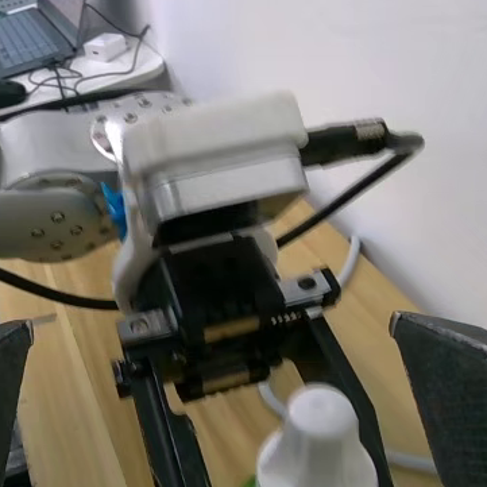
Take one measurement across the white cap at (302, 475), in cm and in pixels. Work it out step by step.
Real size ≈ 2.6 cm
Opposite edges: (256, 474), (376, 479)
Size in the image = √((376 − 256)² + (479 − 474)²) = 120 px
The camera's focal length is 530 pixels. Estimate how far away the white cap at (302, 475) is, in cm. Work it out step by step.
Depth = focal length × real size ÷ size in the image = 530 × 2.6 ÷ 120 = 11.5 cm
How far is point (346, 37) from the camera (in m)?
0.394
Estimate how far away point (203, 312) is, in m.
0.172
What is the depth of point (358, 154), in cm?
15.4
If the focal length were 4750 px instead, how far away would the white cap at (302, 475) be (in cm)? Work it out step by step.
Depth = focal length × real size ÷ size in the image = 4750 × 2.6 ÷ 120 = 102.9 cm
